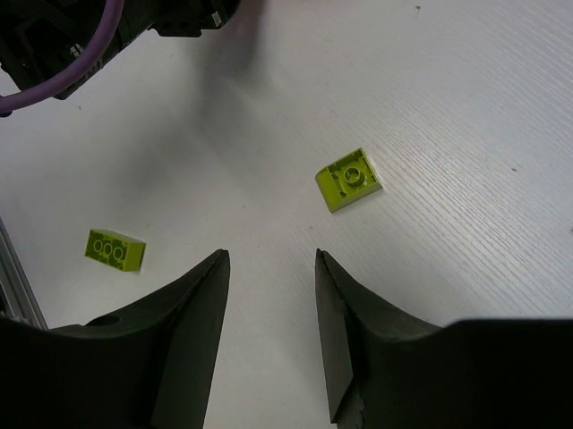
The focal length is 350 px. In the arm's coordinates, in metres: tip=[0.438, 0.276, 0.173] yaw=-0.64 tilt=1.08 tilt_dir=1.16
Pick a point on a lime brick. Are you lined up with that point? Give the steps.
Lime brick: at (350, 179)
Going straight down, the gripper lands at: (352, 265)
Error right in the picture: about 0.003 m
Error up in the picture: about 0.070 m
Picture right, in the arm's axes = (cos(yaw), sin(yaw)) = (cos(-0.64), sin(-0.64)) = (0.802, -0.597)
Picture up, in the arm's axes = (-sin(yaw), cos(yaw)) = (0.597, 0.802)
Move = error right * picture right + error up * picture up = 0.003 * (0.802, -0.597) + 0.070 * (0.597, 0.802) = (0.044, 0.054) m
New position = tip + move = (0.438, 0.276) + (0.044, 0.054) = (0.482, 0.330) m
Distance to move = sqrt(0.044^2 + 0.054^2) = 0.070 m
Lined up (within 0.02 m)? 0.070 >= 0.02, so no
